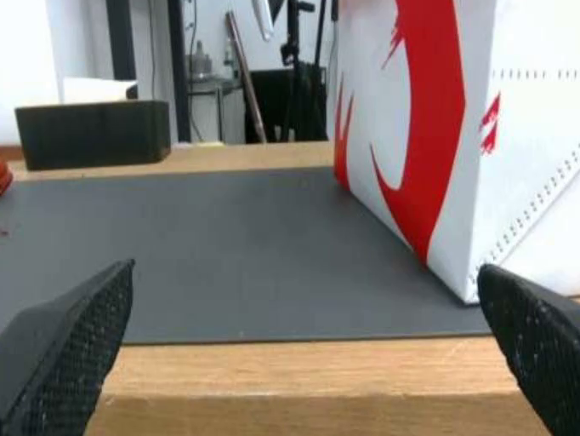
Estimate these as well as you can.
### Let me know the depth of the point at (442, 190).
24.2 cm.

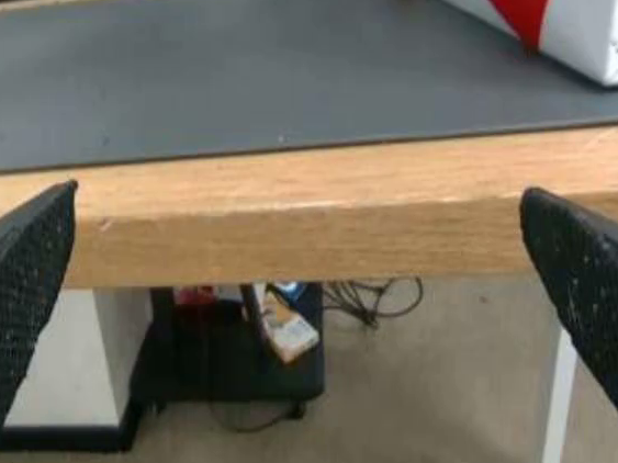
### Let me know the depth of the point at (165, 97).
25.2 cm.

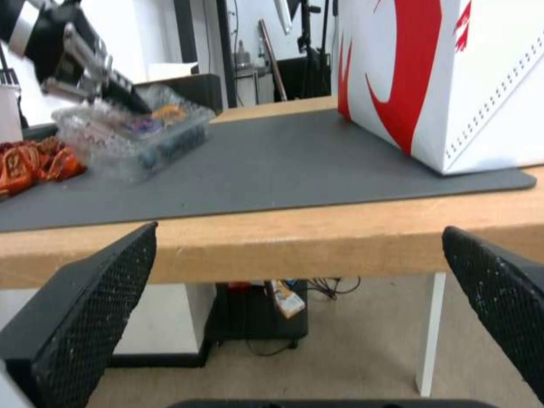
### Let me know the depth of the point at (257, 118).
56.2 cm.

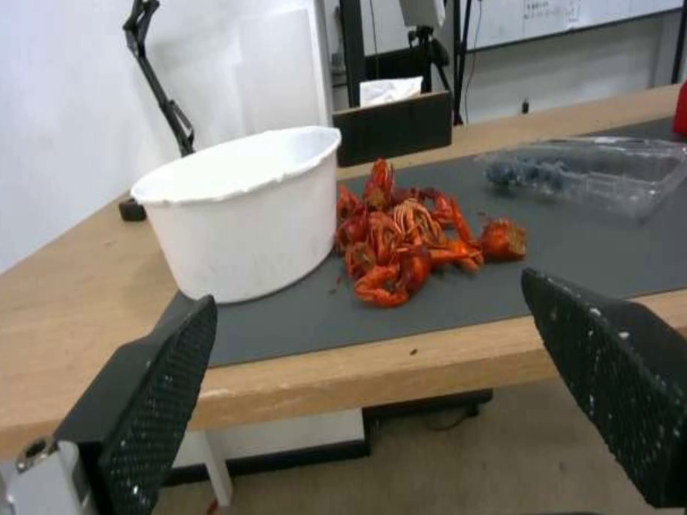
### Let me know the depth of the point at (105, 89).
79.7 cm.

